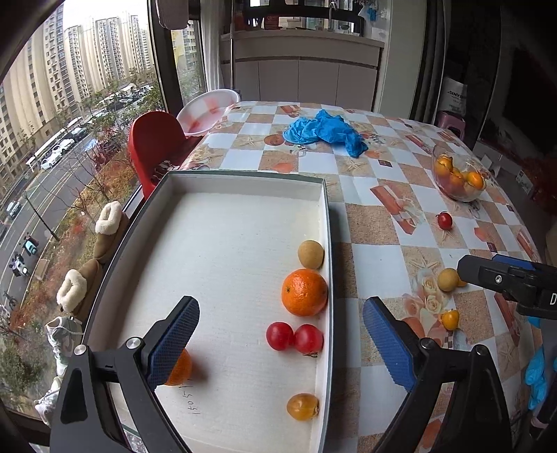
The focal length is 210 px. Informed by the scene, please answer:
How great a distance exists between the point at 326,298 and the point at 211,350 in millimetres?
103

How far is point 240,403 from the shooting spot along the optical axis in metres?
0.127

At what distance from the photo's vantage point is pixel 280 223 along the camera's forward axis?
0.798 ft

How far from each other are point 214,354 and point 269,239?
0.420 ft

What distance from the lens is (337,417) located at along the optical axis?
122 mm

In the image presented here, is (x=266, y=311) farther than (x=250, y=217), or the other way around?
(x=250, y=217)

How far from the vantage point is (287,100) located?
1370mm

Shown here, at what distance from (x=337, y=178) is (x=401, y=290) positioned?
0.185 meters

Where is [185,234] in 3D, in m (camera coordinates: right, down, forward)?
(-0.109, -0.004, 0.229)

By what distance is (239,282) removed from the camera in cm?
19.5

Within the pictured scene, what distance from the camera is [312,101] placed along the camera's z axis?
4.435 ft

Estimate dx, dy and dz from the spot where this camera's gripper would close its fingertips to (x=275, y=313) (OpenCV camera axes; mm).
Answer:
(-5, 30, 48)

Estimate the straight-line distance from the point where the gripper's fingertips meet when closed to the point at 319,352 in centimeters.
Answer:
6.7

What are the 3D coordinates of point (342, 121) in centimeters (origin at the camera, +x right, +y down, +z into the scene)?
(12.4, -23.7, 37.7)

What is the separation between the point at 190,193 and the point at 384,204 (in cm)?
26.8

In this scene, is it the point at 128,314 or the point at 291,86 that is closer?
the point at 128,314

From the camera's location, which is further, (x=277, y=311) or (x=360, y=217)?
(x=360, y=217)

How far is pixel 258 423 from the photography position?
11.8cm

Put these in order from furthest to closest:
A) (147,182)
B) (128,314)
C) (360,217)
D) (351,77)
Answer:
(351,77), (147,182), (360,217), (128,314)

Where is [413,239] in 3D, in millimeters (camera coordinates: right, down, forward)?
(166, 1, 232)

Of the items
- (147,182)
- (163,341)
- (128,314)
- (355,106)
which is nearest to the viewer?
(163,341)

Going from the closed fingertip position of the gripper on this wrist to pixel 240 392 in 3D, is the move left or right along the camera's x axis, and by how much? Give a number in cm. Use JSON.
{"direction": "left", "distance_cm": 3.1}

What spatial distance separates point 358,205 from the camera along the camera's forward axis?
0.880 ft

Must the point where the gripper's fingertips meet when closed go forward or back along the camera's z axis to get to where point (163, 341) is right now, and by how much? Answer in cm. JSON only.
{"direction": "back", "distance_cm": 6.0}

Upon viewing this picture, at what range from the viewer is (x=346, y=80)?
117.4 cm

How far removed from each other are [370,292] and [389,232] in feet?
0.288

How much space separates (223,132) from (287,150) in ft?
0.501
